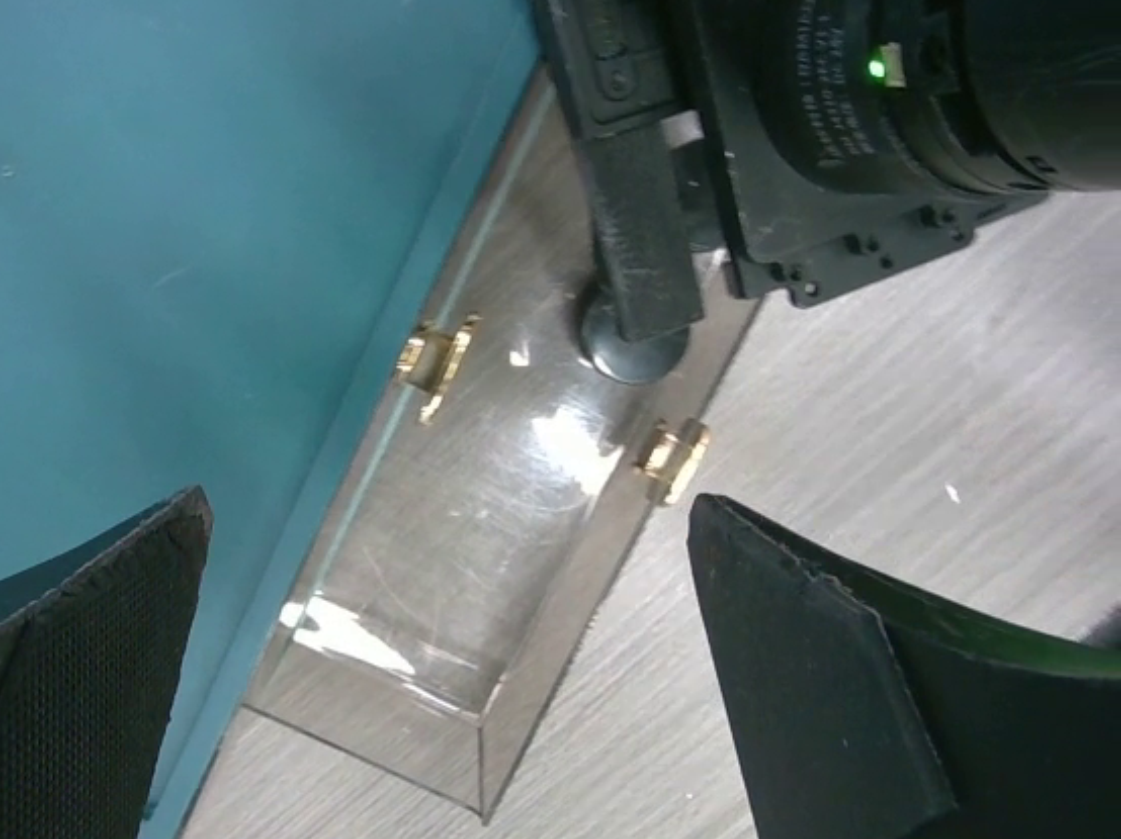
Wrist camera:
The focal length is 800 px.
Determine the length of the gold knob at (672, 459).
40 millimeters end to end.

